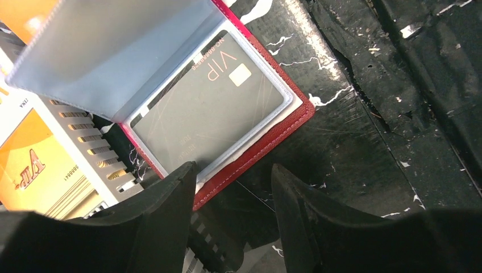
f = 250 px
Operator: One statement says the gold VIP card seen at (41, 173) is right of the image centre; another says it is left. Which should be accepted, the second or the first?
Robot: the second
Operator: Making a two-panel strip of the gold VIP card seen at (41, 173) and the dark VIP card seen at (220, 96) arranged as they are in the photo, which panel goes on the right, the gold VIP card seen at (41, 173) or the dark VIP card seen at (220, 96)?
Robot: the dark VIP card
